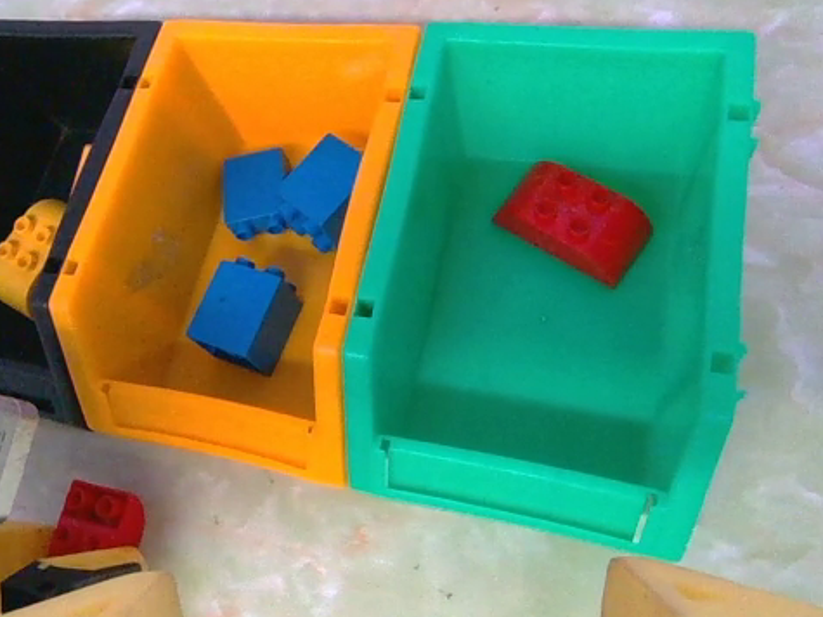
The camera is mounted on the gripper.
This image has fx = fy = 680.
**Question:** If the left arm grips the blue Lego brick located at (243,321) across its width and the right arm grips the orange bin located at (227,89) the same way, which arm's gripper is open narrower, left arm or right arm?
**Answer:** left arm

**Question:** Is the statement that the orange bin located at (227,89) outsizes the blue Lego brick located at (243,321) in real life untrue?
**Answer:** no

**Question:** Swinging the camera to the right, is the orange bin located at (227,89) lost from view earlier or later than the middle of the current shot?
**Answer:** earlier

